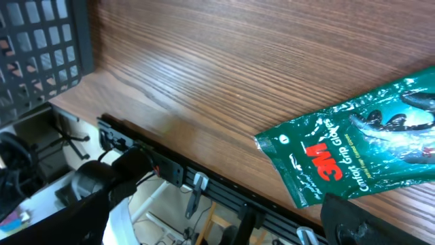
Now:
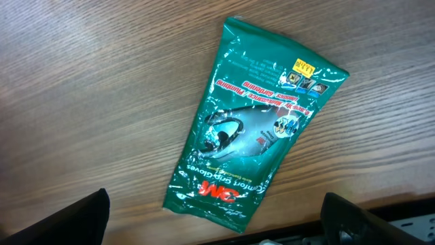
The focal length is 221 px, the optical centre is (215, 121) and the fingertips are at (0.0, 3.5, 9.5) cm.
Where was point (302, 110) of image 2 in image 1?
out of view
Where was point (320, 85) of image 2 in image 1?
out of view
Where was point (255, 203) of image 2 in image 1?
[349, 196]
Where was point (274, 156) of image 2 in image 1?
[422, 174]
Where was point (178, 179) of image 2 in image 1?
[297, 124]
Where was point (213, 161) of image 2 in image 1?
[355, 134]
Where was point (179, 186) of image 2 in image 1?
[291, 130]
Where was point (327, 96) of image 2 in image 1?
out of view
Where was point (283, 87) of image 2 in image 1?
out of view
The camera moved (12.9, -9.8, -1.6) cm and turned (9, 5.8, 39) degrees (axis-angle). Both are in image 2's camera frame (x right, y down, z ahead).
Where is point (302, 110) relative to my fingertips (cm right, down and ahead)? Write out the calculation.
Match in image 1: out of view, so can't triangulate
Depth: about 25.6 cm
Right of the camera = (x - centre x) * depth / focal length = (302 - 215) * 25.6 / 221 = 10.1 cm
Down from the camera = (y - centre y) * depth / focal length = (110 - 121) * 25.6 / 221 = -1.3 cm
From the fingertips = (right, down, depth) - fingertips = (10.1, -1.3, 25.6) - (0.0, 3.5, 9.5) = (10.1, -4.8, 16.1) cm
Would closing now pinch that exact spot? no
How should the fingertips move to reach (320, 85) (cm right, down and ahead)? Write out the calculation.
Match in image 1: out of view, so can't triangulate
Depth: about 23.7 cm
Right of the camera = (x - centre x) * depth / focal length = (320 - 215) * 23.7 / 221 = 11.3 cm
Down from the camera = (y - centre y) * depth / focal length = (85 - 121) * 23.7 / 221 = -3.9 cm
From the fingertips = (right, down, depth) - fingertips = (11.3, -3.9, 23.7) - (0.0, 3.5, 9.5) = (11.3, -7.4, 14.2) cm
Would closing now pinch that exact spot? no
